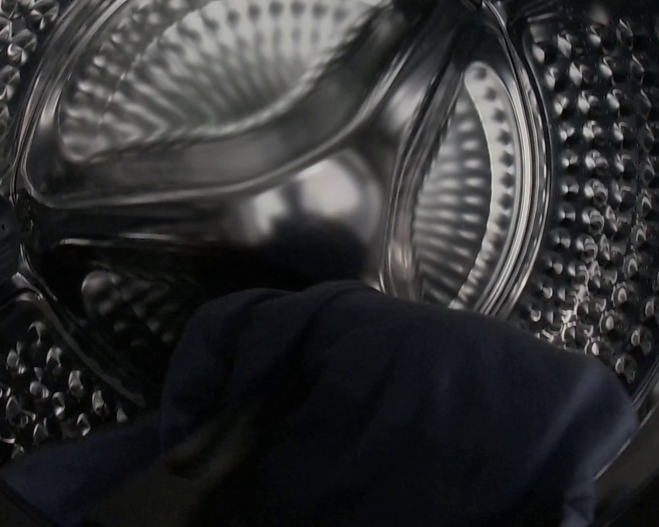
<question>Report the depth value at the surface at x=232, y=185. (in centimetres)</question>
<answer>14 centimetres</answer>
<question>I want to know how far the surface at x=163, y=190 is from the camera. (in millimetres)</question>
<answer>136 millimetres</answer>
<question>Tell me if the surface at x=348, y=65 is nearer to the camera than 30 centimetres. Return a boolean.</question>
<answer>true</answer>
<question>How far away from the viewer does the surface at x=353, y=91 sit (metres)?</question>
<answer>0.14 metres</answer>
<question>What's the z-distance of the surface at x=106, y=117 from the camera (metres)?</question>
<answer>0.12 metres</answer>
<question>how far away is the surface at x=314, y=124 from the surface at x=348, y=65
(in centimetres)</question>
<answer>5 centimetres</answer>
